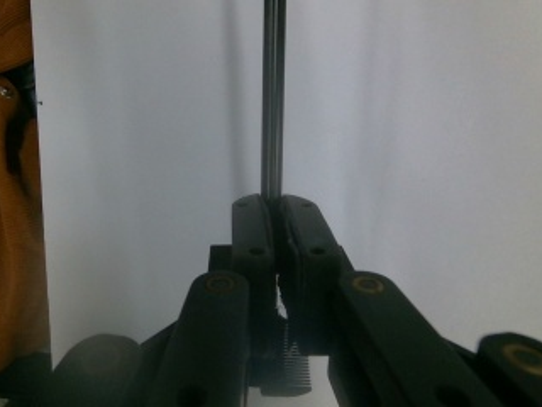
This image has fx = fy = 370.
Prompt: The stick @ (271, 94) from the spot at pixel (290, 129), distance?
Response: About 80 mm

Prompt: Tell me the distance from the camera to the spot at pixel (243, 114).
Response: About 170 mm

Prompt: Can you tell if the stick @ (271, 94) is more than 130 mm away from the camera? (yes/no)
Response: No

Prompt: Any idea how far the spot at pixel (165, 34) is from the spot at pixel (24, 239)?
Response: About 148 mm

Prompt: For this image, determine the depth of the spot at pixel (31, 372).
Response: About 263 mm

